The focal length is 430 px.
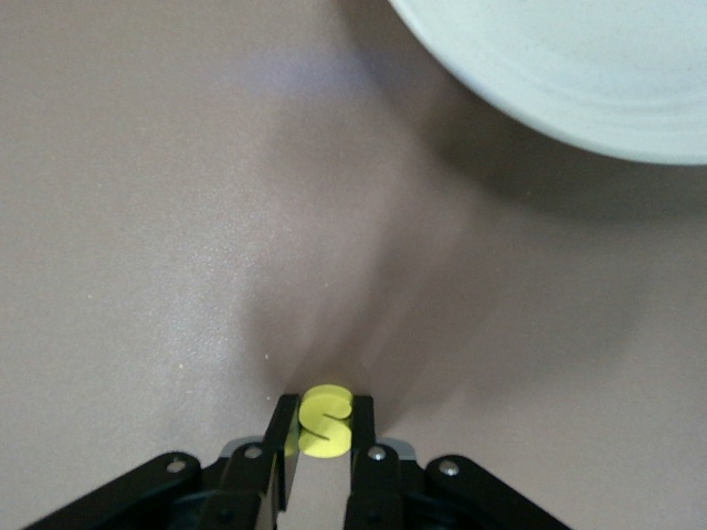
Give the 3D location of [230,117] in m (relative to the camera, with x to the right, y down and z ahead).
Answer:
(-0.042, -0.050, 0.143)

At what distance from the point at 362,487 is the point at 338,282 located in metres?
0.070

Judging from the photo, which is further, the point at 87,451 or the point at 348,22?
the point at 87,451

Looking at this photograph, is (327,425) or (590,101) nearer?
(590,101)

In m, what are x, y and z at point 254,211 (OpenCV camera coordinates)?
(-0.035, -0.019, 0.148)

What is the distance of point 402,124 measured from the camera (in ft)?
0.464

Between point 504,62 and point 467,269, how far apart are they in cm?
6.6

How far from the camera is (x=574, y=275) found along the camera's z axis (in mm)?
149

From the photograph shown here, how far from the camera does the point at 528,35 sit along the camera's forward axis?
12.7 centimetres

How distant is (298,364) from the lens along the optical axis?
0.157 m

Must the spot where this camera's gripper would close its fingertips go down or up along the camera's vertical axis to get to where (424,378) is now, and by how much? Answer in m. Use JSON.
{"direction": "up", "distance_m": 0.019}

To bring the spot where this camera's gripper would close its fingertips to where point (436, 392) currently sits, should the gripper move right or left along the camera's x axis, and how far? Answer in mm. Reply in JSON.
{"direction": "right", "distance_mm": 41}

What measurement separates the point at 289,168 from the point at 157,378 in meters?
0.093

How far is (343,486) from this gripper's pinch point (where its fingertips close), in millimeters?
26

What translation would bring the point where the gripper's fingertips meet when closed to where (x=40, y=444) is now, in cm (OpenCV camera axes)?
(-11.3, 1.0, 0.2)

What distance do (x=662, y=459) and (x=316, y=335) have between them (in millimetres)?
139

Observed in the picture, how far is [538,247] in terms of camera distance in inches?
5.80

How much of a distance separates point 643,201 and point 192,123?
155 mm

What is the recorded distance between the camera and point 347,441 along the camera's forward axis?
0.151 metres

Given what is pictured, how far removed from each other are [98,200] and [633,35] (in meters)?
0.182

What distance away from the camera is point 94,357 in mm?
159

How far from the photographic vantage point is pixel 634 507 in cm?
16.4

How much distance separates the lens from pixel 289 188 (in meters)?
0.147

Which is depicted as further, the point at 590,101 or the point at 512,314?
the point at 512,314

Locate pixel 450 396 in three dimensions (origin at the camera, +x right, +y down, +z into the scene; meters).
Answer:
(0.035, 0.048, 0.158)
